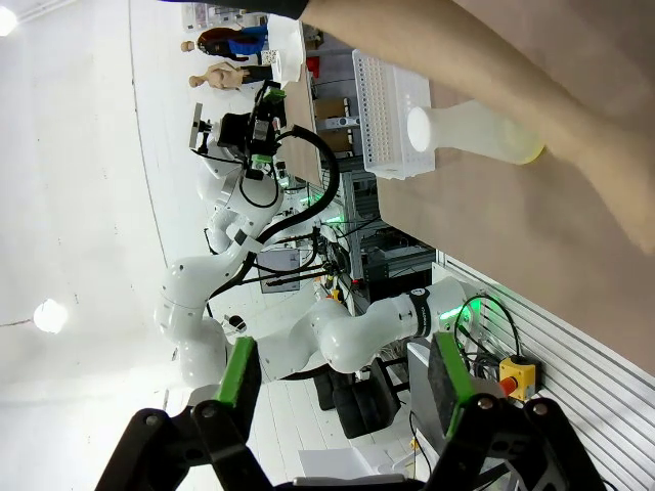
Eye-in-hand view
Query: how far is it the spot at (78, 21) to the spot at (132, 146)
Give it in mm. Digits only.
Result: 1668
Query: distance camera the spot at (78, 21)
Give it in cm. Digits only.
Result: 278.8
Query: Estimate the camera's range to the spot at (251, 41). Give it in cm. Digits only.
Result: 296.5
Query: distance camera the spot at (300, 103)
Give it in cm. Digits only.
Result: 176.9
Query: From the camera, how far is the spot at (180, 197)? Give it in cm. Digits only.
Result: 368.9
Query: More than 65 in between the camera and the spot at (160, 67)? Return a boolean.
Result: true
